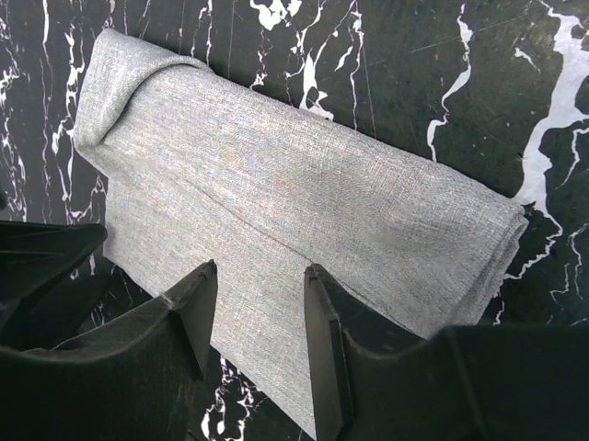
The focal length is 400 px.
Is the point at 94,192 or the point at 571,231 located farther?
the point at 94,192

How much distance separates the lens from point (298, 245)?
0.204 meters

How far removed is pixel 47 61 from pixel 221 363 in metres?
0.281

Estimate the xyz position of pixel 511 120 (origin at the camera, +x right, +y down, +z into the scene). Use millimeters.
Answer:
(77, -36, 145)

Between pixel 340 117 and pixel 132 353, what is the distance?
144 mm

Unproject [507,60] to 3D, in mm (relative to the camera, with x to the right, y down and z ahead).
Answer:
(74, -56, 142)

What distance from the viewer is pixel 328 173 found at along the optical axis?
18.2 cm

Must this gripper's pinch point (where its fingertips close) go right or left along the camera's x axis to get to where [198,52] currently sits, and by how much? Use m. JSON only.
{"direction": "left", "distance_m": 0.040}

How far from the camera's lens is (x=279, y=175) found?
19.8 cm

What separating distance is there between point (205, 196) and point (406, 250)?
0.122 m

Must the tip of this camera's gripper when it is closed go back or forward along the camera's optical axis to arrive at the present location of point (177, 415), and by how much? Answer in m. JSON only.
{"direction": "back", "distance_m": 0.057}

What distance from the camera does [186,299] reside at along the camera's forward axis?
4.08 inches

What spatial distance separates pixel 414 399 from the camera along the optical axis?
0.143ft

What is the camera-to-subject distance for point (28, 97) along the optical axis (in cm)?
35.3

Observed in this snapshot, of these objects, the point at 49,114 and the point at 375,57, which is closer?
the point at 375,57

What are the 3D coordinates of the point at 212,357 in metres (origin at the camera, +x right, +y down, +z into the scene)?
(-0.059, 0.098, 0.281)

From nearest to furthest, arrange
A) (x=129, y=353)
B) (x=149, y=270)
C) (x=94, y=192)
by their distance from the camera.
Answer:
(x=129, y=353) → (x=149, y=270) → (x=94, y=192)

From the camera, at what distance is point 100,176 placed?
312mm

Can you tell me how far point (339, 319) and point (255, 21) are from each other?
0.537 feet

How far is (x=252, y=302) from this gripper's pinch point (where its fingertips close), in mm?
86

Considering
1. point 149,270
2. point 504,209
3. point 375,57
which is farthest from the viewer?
point 149,270

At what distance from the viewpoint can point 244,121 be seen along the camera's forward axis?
0.654ft

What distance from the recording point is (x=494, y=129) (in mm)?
149

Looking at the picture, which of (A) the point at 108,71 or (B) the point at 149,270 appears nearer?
(A) the point at 108,71

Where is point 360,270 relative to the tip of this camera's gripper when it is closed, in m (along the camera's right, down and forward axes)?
(0.044, 0.004, 0.037)

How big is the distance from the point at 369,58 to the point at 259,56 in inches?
2.34

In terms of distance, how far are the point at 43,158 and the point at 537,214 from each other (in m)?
0.393
